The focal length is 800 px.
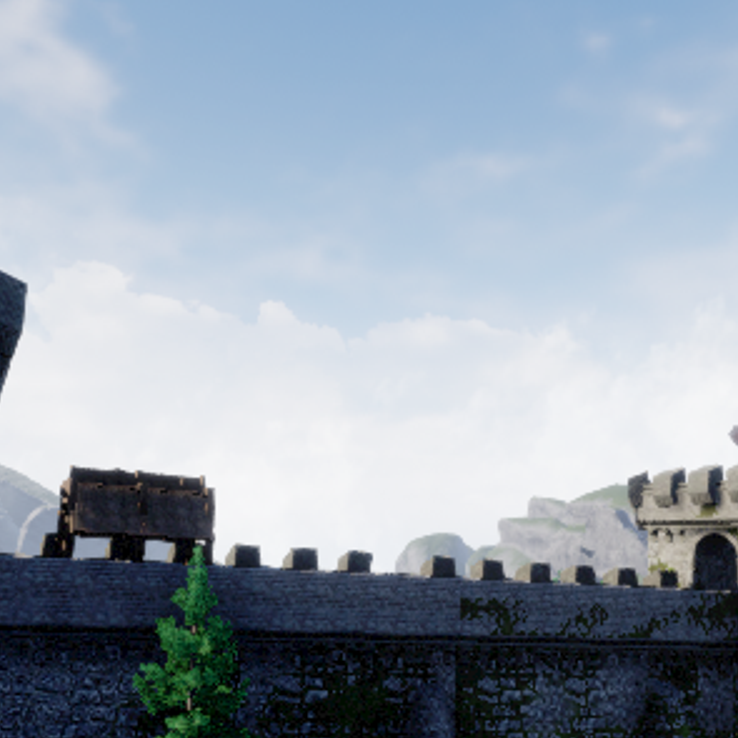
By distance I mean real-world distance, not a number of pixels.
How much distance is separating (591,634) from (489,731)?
718 cm

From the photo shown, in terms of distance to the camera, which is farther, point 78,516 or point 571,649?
point 571,649

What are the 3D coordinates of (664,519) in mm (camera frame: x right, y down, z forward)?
(17183, 9262, 52211)

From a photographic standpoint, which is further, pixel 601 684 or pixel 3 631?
pixel 601 684

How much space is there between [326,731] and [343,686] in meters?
2.00

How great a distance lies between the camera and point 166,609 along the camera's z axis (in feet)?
103

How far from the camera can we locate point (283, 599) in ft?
111

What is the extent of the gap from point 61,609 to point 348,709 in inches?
529

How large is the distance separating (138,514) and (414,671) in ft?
47.5

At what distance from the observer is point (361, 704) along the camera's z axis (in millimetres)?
35204

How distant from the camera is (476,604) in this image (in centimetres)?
3843

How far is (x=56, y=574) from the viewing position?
29.5 m

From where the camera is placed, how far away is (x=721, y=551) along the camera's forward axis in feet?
169

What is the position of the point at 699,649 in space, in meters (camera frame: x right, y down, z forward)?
(16.31, 14.49, 44.31)

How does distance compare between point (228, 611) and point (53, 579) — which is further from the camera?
point (228, 611)

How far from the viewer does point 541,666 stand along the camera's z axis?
40.0 meters

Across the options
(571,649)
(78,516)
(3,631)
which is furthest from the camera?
(571,649)

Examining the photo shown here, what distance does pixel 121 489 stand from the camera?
33325mm

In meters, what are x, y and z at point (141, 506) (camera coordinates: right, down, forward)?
(-9.75, 5.90, 32.53)

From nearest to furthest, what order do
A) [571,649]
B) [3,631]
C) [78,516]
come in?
[3,631]
[78,516]
[571,649]

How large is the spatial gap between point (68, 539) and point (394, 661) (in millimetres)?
15576

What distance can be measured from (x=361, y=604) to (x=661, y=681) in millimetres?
17438

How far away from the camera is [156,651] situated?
31323mm
